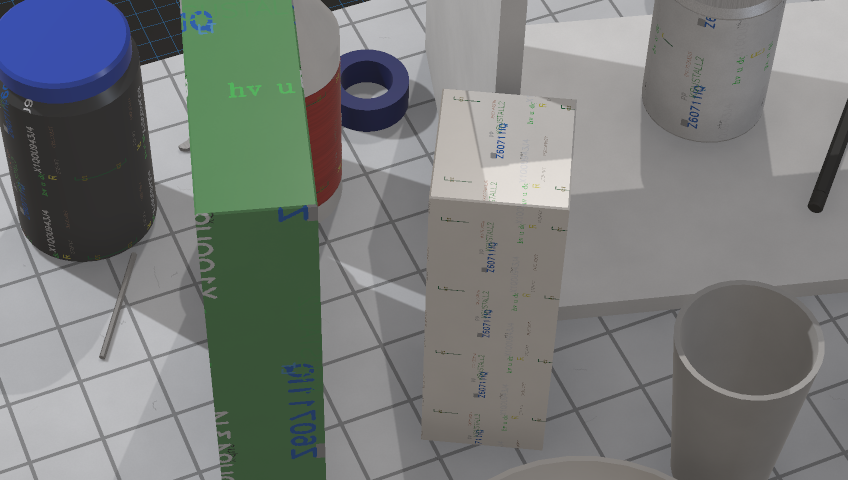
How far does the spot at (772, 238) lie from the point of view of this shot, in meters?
It's 1.192 metres away.
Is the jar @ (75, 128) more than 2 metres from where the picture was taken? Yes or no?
No.
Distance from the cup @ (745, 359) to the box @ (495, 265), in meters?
Just about 0.165 metres.
